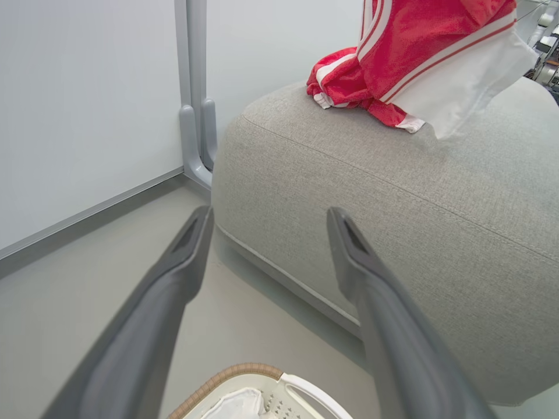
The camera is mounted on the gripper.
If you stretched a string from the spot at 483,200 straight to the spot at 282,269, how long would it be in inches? 11.0 inches
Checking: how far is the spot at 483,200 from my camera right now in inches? 12.2 inches
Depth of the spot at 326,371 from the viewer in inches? 17.9 inches
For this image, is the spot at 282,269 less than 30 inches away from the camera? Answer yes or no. yes
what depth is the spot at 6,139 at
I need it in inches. 14.8 inches
